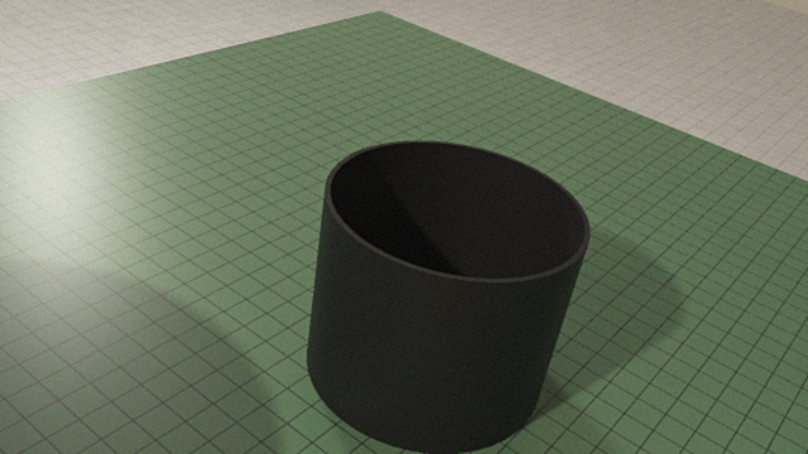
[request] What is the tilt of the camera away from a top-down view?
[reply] 58 degrees
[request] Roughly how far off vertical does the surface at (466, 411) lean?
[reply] 0 degrees
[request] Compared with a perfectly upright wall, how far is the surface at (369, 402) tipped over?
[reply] 0 degrees
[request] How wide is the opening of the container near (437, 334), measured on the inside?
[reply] 7.7 cm
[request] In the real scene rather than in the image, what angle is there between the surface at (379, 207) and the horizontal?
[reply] 90 degrees
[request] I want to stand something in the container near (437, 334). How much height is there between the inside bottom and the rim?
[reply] 6.2 cm
